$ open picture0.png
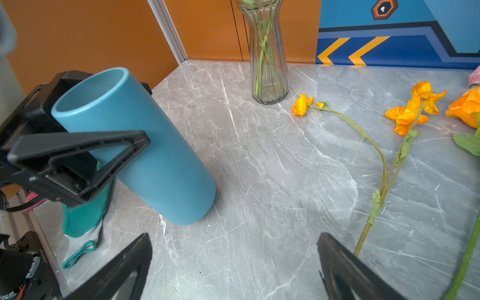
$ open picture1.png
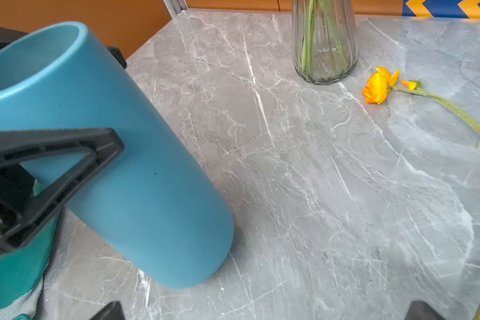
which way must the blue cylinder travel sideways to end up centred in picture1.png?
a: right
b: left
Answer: a
